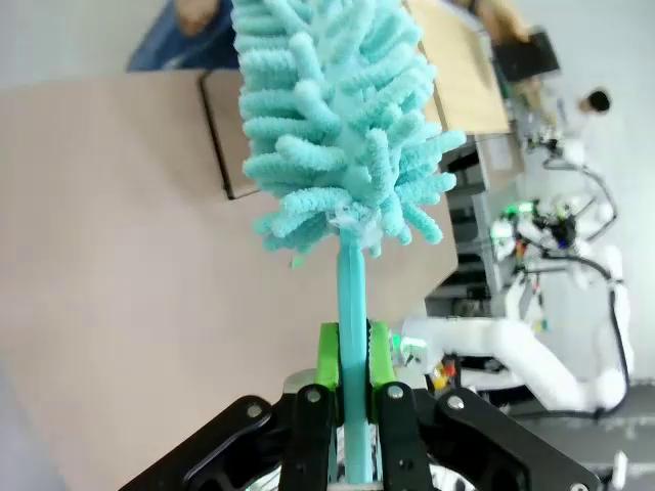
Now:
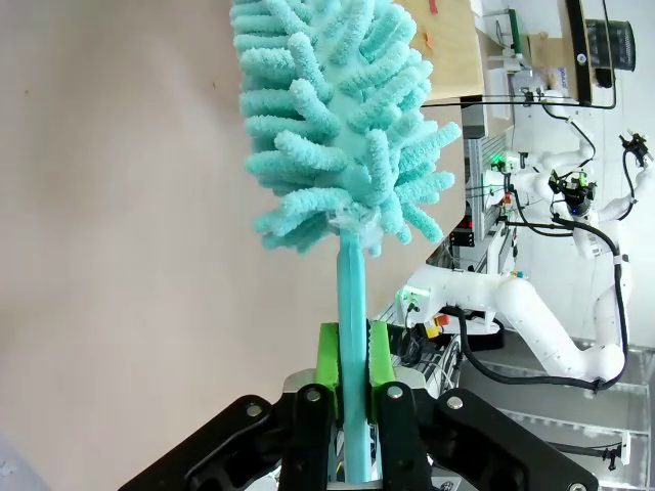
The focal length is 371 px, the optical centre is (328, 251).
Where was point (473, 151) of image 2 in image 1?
[478, 207]
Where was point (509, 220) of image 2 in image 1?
[527, 269]
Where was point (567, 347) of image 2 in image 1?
[564, 380]
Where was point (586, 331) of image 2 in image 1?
hidden
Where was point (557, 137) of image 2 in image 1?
[568, 179]
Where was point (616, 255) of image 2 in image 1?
[610, 281]
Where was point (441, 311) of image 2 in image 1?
[443, 361]
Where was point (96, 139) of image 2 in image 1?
[96, 214]
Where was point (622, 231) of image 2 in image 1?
[614, 257]
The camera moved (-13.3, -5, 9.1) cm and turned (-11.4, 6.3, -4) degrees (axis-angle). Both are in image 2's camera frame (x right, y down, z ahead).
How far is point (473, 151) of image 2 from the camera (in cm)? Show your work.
Match in image 1: (478, 207)
Lens distortion: too large to triangulate
Depth by eye ~ 188.5 cm
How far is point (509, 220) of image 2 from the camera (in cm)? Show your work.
Match in image 1: (527, 269)
Lens distortion: too large to triangulate
Depth by eye ~ 242.0 cm
